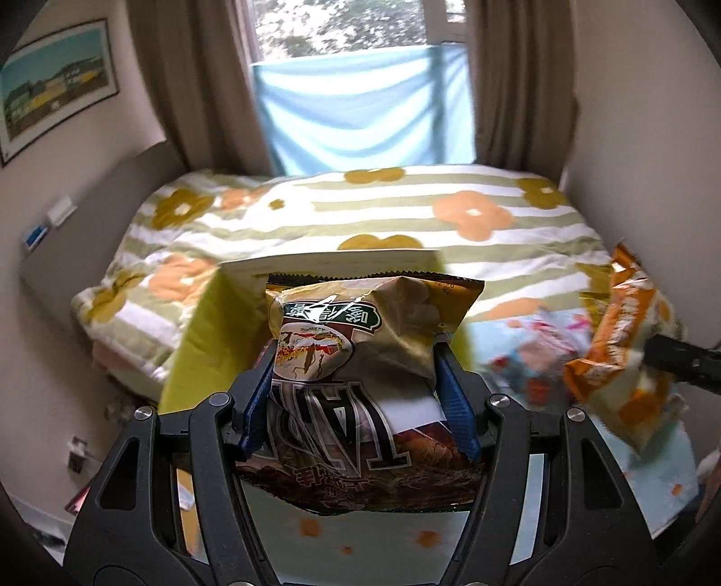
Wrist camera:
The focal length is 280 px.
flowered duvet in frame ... Yes.
